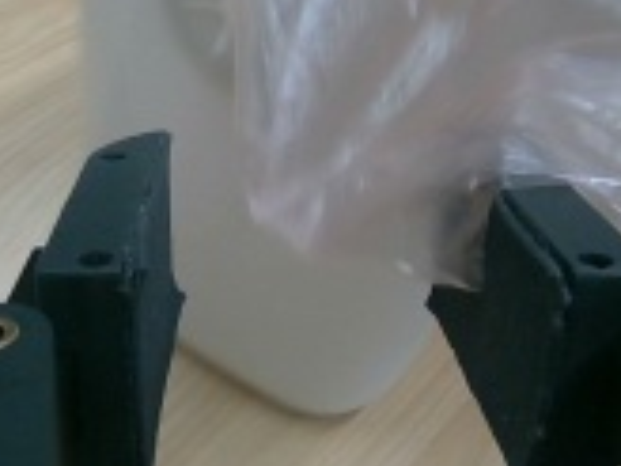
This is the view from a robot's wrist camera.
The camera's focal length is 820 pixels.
[request] is the point at (39, 335) nearer to camera compared to the point at (350, 92)
(yes/no)
[reply] yes
[request] Find the distance between the point at (111, 77) and the camera. (Unit: cm) Just the number.
[reply] 17.7
[request] Would you say the point at (433, 157) or the point at (331, 350) is farther from the camera?
[reply] point at (331, 350)
